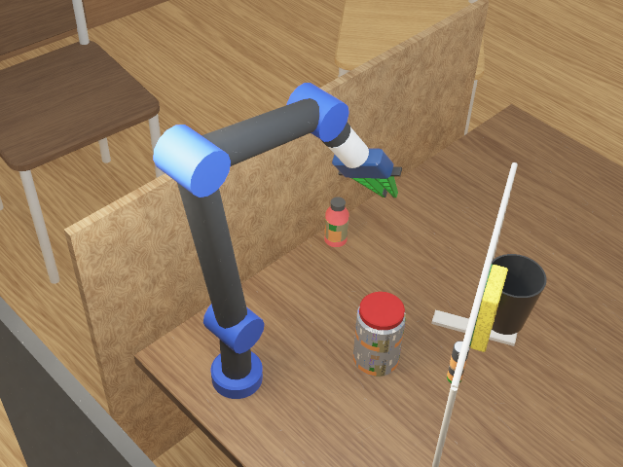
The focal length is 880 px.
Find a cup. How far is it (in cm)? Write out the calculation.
Location: (518, 284)
Edges: (519, 255), (519, 330)
Size in the image = 330 - 255 = 75 px
Physical size ≈ 11.8 cm
Distance from the camera = focal length × physical size / size in the image = 880 × 11.8 / 75 = 138.5 cm
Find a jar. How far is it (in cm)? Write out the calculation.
Location: (379, 334)
Edges: (355, 330), (402, 337)
Size in the image = √((402 - 355)² + (337 - 330)²) = 48 px
Physical size ≈ 8.4 cm
Distance from the camera = focal length × physical size / size in the image = 880 × 8.4 / 48 = 154.0 cm
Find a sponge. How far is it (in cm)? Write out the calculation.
Location: (488, 307)
Edges: (477, 349), (499, 266)
Size in the image = √((499 - 477)² + (349 - 266)²) = 86 px
Physical size ≈ 12.9 cm
Distance from the camera = focal length × physical size / size in the image = 880 × 12.9 / 86 = 132.0 cm
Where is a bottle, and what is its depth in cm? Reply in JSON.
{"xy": [336, 223], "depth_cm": 179.1}
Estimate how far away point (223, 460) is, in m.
2.17
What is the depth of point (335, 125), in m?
1.43
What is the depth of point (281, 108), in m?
1.35
